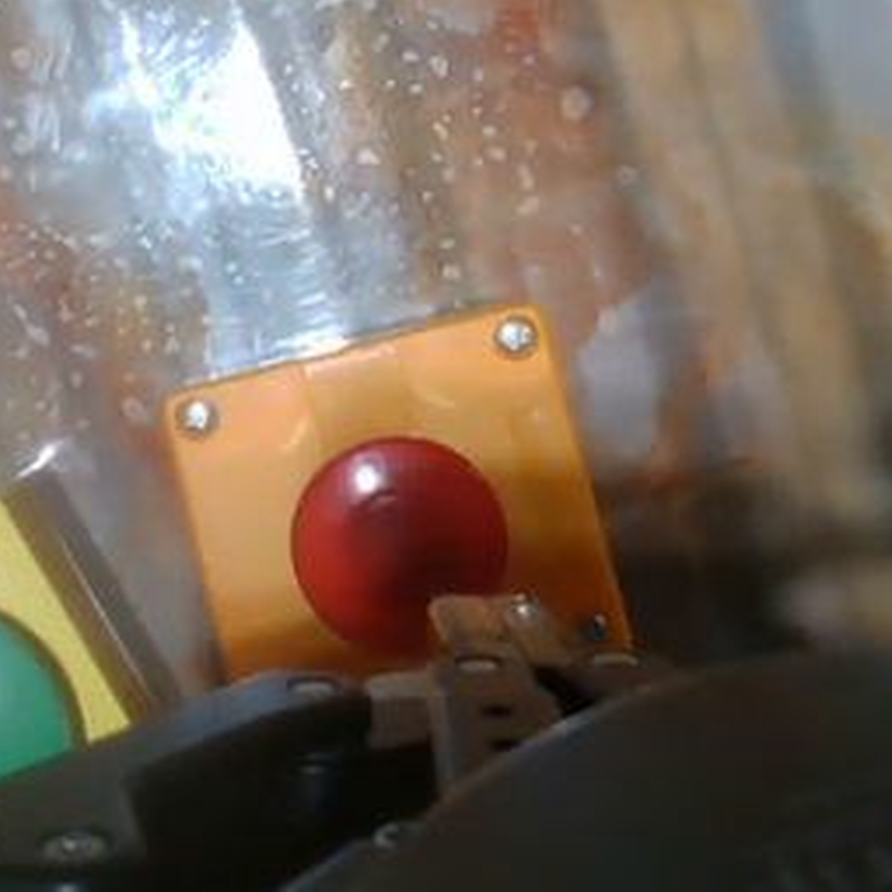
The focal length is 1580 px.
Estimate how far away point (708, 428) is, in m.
0.371
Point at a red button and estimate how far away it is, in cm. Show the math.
Location: (400, 519)
Opposite edges: (315, 607), (473, 473)
Apparent span = √((473 - 315)² + (607 - 473)²) = 207 px
Physical span ≈ 3.8 cm
Depth = focal length × physical span / apparent span = 1580 × 3.8 / 207 = 29.0 cm
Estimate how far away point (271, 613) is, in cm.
31.0
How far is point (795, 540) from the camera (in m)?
0.371
